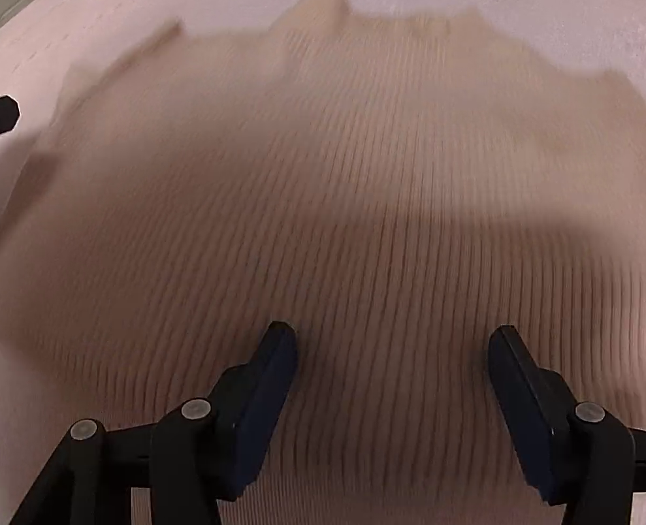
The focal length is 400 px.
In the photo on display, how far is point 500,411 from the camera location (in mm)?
97

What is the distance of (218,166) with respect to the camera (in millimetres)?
158

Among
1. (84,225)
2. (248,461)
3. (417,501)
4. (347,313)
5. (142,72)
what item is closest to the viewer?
(248,461)

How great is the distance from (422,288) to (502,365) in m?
0.038

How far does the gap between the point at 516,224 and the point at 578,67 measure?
0.596 ft

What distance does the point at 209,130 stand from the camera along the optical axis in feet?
0.559

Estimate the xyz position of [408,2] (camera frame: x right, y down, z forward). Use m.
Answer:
(0.061, -0.205, 0.266)

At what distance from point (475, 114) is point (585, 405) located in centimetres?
13.6

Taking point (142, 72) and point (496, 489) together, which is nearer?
point (496, 489)

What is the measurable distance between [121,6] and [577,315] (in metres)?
0.483

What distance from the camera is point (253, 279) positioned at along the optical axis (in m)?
0.130

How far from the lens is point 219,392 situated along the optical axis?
0.085m

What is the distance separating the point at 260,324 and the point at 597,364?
105mm

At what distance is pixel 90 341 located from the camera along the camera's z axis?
126 millimetres

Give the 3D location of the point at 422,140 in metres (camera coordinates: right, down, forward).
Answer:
(0.040, -0.049, 0.154)

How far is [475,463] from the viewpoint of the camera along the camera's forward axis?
0.093 metres

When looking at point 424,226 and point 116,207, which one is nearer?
point 424,226

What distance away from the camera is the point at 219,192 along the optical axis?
0.151 m

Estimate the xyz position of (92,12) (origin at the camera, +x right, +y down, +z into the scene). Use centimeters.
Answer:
(-28.5, -27.5, 34.6)

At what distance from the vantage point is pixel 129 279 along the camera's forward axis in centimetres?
13.7

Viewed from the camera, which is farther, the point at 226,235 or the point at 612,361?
the point at 226,235

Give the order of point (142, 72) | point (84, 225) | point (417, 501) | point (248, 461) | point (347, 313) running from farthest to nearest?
point (142, 72)
point (84, 225)
point (347, 313)
point (417, 501)
point (248, 461)
